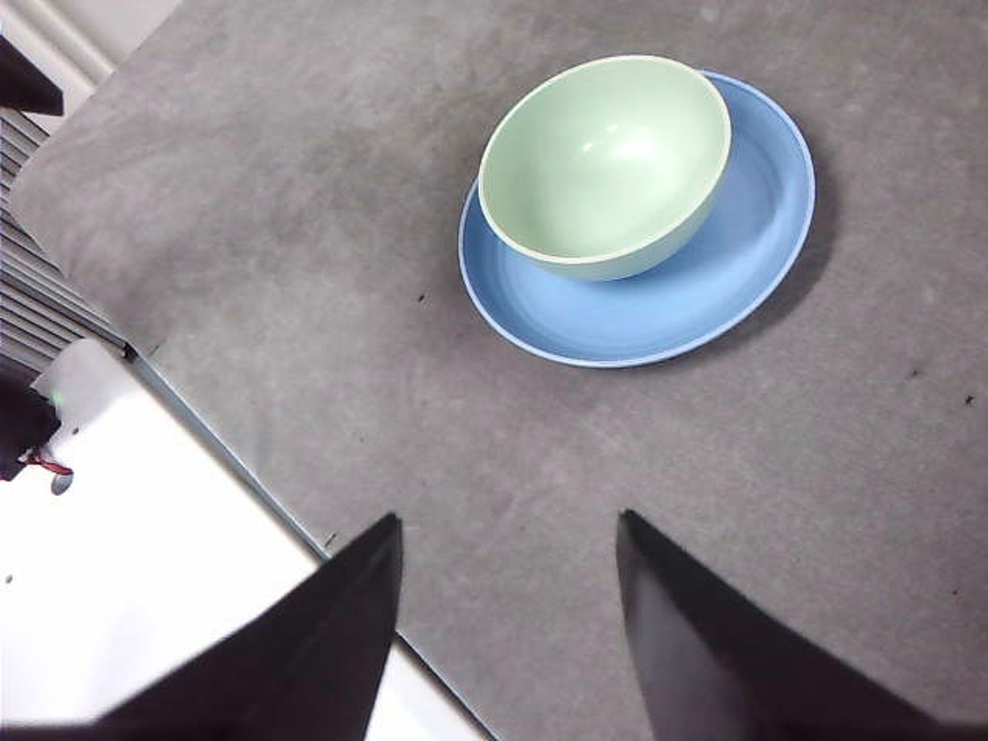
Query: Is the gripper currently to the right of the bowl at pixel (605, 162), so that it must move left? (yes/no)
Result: No.
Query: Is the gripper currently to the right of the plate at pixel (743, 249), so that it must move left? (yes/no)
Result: No.
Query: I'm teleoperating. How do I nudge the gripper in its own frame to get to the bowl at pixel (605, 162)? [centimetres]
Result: In the end effector's own frame, reaching the bowl at pixel (605, 162) takes a move of 6.0 centimetres right, 3.6 centimetres up and 33.2 centimetres forward.
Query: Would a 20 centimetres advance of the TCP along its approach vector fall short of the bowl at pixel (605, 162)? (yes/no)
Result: Yes.
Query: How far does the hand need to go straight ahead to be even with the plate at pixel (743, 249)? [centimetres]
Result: The gripper's remaining advance to be level with the plate at pixel (743, 249) is 27.2 centimetres.
